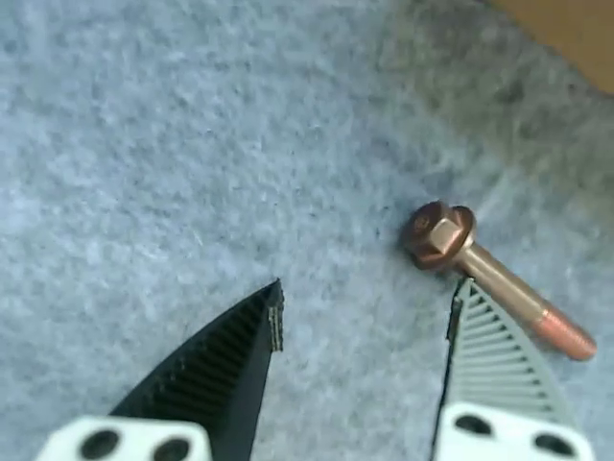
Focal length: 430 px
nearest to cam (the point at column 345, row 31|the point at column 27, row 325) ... the point at column 345, row 31
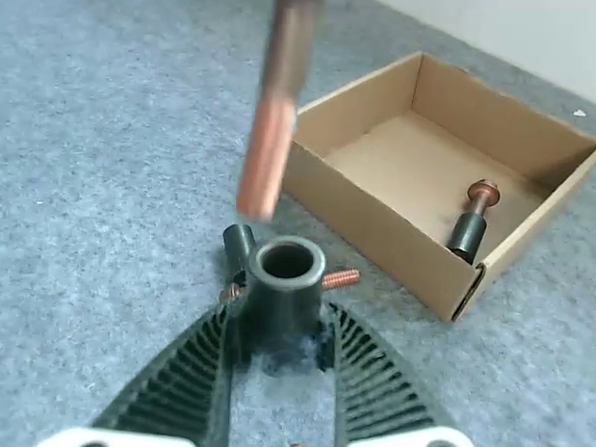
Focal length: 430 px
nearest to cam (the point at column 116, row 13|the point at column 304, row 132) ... the point at column 304, row 132
